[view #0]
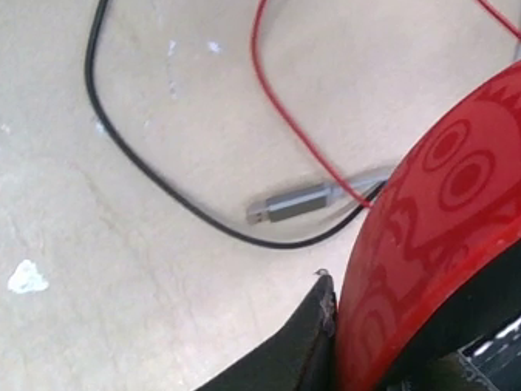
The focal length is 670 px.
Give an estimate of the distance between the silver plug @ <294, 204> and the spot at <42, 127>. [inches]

It's about 5.2 inches.

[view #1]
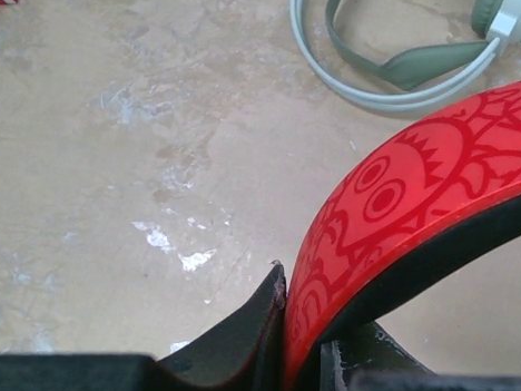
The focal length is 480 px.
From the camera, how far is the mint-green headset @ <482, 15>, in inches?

13.6 inches from the camera.

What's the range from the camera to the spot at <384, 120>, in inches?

The camera is 15.7 inches from the spot at <384, 120>.

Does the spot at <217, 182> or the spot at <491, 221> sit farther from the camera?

That would be the spot at <217, 182>.

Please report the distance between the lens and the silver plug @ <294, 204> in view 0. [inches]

Somewhere near 14.7 inches.

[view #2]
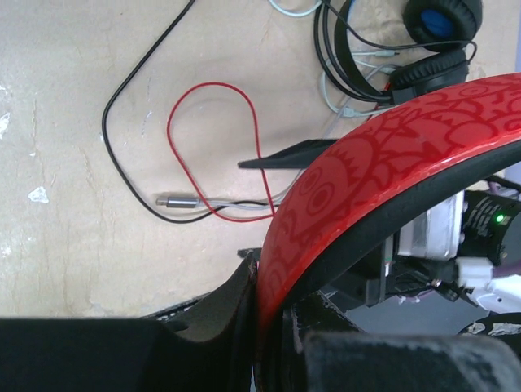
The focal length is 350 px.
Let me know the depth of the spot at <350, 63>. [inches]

Looks like 16.7 inches.

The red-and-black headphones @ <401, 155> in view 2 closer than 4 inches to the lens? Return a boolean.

true

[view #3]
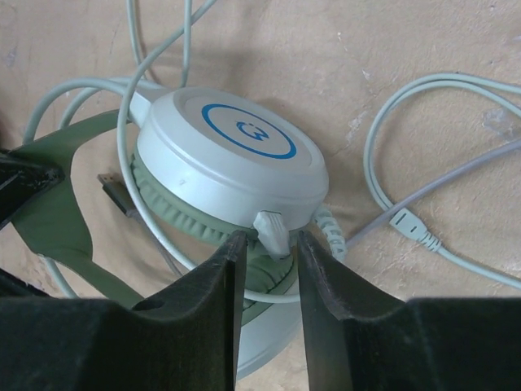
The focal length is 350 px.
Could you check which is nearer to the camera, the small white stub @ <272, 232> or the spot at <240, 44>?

That would be the small white stub @ <272, 232>.

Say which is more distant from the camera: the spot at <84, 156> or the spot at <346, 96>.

the spot at <84, 156>

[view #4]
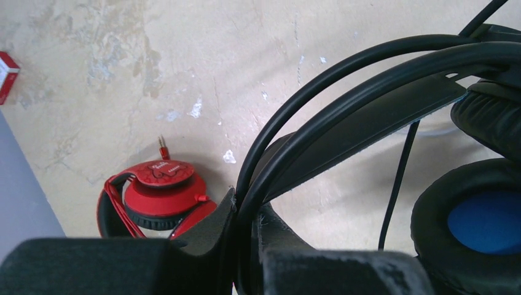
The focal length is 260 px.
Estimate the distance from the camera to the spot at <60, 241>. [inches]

Its depth is about 1.4 inches.

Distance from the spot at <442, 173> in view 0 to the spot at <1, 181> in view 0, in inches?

approx 12.3 inches

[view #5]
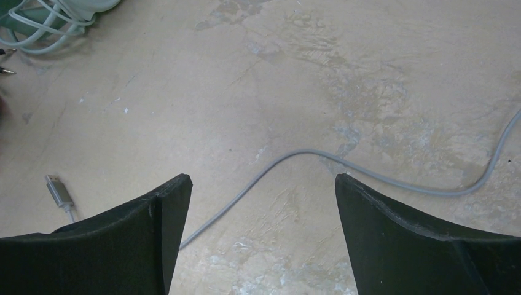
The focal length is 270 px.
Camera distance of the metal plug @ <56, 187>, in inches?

12.9 inches, roughly.

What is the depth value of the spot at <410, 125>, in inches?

About 11.4 inches.

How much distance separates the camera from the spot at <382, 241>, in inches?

Maybe 3.6 inches.

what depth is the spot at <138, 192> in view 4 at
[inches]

I'd estimate 10.6 inches.

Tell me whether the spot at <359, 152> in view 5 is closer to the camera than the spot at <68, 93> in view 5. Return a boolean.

true

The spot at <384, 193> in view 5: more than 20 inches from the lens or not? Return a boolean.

false

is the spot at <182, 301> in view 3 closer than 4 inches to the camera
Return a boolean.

true

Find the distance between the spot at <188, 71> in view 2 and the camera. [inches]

It's roughly 15.8 inches from the lens.

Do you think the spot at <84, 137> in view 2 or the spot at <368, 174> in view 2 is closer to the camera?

Looks like the spot at <368, 174> in view 2.

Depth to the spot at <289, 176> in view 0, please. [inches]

15.1 inches.

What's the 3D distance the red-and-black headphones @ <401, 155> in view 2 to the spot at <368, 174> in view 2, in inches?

The distance is about 0.3 inches.

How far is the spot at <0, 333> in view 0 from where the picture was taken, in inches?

That's 14.6 inches.

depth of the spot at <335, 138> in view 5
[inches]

About 11.8 inches.

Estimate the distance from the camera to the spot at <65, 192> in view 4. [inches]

It's 16.4 inches away.

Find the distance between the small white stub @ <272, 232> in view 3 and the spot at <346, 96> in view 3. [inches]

Around 4.1 inches.

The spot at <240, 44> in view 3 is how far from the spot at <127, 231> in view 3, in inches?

Roughly 7.5 inches.

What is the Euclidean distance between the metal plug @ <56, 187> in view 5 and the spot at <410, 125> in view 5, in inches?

Best guess: 16.8 inches.

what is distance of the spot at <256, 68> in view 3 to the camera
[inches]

I'd estimate 9.0 inches.

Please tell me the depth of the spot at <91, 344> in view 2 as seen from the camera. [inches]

Close to 1.4 inches.

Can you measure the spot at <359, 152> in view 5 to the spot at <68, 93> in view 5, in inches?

15.4 inches or so.

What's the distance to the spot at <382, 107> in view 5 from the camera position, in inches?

Looks like 11.7 inches.

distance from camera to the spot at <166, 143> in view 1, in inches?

Estimated at 16.8 inches.

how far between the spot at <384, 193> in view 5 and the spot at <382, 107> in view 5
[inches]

3.8 inches

